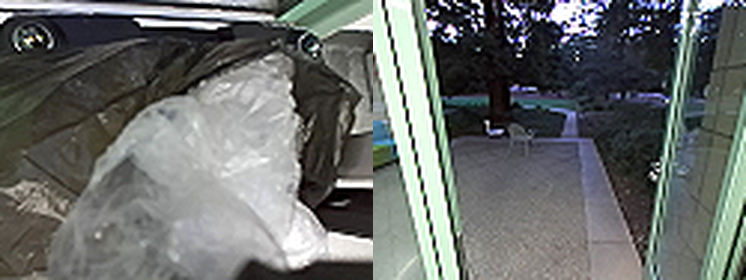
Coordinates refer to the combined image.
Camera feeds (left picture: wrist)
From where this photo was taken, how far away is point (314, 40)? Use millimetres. Approx. 705mm.
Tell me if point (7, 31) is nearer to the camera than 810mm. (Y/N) Y.
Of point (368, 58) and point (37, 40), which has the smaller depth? Point (37, 40).
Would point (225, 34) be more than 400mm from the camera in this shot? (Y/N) Y.
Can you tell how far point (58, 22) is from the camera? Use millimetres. Approx. 418mm.
